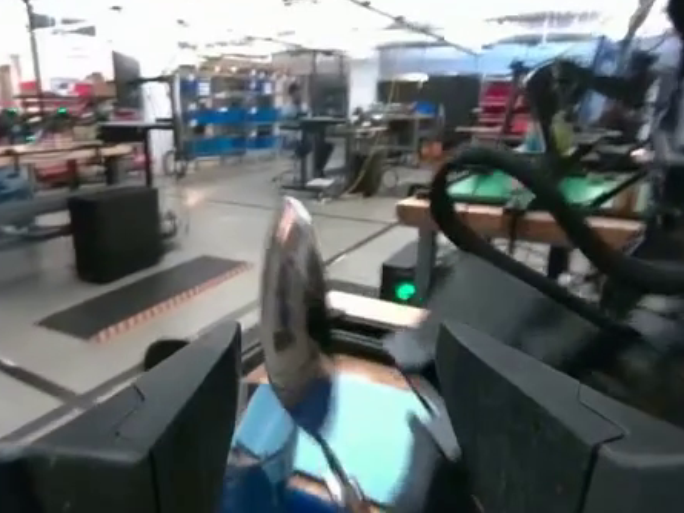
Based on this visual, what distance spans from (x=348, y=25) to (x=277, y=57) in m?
0.838

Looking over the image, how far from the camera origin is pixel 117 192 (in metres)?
3.092

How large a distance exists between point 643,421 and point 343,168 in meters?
5.630

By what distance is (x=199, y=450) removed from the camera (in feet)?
0.238

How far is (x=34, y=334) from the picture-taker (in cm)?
237.8

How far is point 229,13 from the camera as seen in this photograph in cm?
529.4

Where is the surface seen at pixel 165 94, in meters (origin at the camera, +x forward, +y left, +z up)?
(4.019, 1.472, 1.347)

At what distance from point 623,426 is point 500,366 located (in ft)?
0.070

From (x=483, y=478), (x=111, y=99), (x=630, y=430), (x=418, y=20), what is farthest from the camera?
(x=418, y=20)

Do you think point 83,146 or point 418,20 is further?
point 418,20

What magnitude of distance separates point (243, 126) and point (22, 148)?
3023 millimetres

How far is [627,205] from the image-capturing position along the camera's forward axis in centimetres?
153.3

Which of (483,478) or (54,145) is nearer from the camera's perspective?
(483,478)

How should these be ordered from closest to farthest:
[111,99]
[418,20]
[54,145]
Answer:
[54,145]
[111,99]
[418,20]

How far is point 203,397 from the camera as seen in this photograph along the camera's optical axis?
0.074m

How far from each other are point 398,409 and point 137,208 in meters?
3.041

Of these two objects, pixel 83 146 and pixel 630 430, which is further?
pixel 83 146

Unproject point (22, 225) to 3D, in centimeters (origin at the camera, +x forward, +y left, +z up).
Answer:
(313.4, 213.4, 21.0)

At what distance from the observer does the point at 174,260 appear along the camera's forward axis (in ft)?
11.588

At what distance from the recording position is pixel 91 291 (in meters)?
2.921

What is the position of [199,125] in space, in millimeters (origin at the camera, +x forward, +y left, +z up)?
(5428, 1599, 1462)

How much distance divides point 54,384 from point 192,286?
1.158 meters

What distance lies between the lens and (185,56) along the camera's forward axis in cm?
518.8
